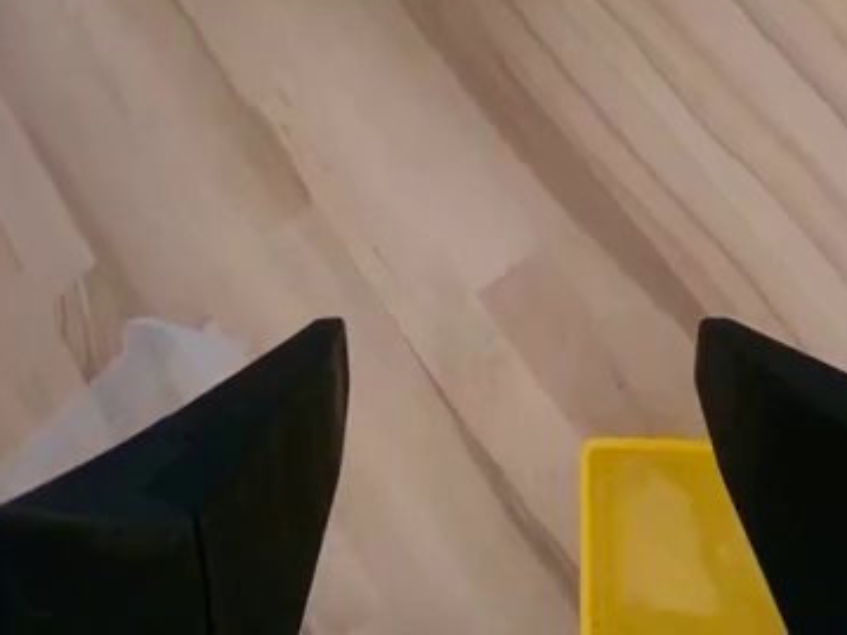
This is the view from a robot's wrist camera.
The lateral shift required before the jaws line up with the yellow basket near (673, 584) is 9.5 cm to the right.
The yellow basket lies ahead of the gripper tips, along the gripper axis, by 19.2 cm.
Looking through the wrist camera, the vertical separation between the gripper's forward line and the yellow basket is 24.7 cm down.
